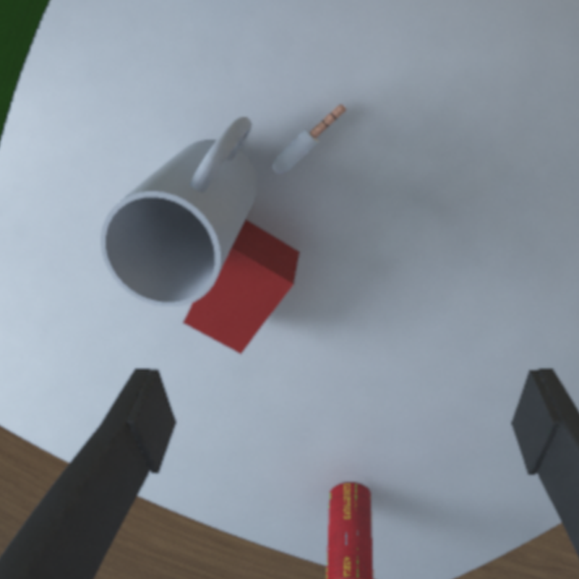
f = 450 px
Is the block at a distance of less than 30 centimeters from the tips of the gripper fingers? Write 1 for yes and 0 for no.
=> 1
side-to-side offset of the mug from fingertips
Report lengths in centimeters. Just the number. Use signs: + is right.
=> -12.1
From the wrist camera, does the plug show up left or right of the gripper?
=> left
